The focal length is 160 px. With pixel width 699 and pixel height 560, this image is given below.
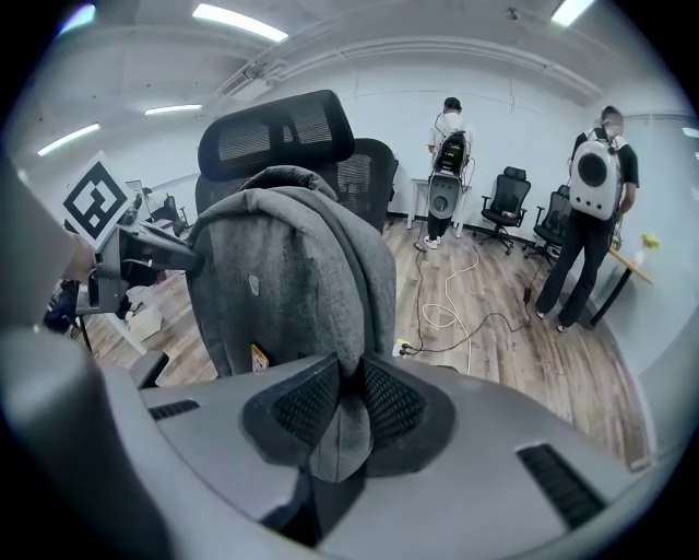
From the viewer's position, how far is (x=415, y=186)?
2332mm

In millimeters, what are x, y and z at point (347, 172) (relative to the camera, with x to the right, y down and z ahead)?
(-13, -227, 333)

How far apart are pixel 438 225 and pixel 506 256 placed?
1109 millimetres

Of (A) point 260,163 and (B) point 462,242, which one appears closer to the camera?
(A) point 260,163

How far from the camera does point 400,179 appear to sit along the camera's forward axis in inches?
99.93

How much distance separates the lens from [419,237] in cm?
213.1

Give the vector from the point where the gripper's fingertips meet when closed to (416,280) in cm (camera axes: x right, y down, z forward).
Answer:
(56.1, 0.1, 129.2)

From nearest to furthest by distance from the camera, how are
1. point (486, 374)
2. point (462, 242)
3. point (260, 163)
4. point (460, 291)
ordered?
point (260, 163), point (486, 374), point (460, 291), point (462, 242)

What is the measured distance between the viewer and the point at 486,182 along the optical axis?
1966 millimetres

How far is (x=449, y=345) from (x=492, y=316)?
19.46 inches

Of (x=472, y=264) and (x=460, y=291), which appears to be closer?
(x=460, y=291)

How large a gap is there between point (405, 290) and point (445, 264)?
2.163 feet

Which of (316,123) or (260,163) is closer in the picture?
(316,123)

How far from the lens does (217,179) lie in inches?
11.86

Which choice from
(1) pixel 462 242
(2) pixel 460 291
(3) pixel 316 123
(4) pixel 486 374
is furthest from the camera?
(1) pixel 462 242

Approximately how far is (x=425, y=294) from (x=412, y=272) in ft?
0.975

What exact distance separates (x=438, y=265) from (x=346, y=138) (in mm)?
1601

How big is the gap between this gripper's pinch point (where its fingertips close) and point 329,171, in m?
0.367

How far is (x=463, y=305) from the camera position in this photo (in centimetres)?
114.0

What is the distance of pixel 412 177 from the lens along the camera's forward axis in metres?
2.443

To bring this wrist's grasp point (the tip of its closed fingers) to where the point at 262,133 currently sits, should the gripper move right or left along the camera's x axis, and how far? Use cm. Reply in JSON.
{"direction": "left", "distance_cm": 19.1}

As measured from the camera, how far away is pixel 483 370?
0.734 m

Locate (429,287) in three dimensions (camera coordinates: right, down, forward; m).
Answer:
(0.645, 0.108, 1.326)

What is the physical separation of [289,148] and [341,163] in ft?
0.390

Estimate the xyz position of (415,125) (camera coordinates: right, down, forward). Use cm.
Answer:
(96.7, -233.5, 197.0)

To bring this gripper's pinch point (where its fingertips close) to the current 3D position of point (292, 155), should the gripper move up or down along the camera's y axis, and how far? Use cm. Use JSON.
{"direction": "up", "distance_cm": 31.5}

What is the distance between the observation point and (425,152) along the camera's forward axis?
2146 mm
